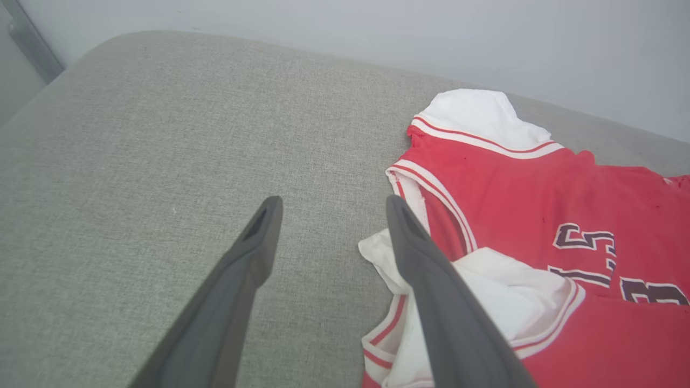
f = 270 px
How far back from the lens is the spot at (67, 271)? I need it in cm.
Estimated at 16.2 centimeters.
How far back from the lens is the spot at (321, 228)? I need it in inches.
Around 8.0 inches.
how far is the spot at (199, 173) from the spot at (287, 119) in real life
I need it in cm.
Estimated: 9.7 centimeters.
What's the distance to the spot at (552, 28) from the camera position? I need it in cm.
Looks like 46.2 centimeters.
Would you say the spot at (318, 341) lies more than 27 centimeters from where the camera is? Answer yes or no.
no
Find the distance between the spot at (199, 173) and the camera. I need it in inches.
The spot at (199, 173) sits about 8.4 inches away.
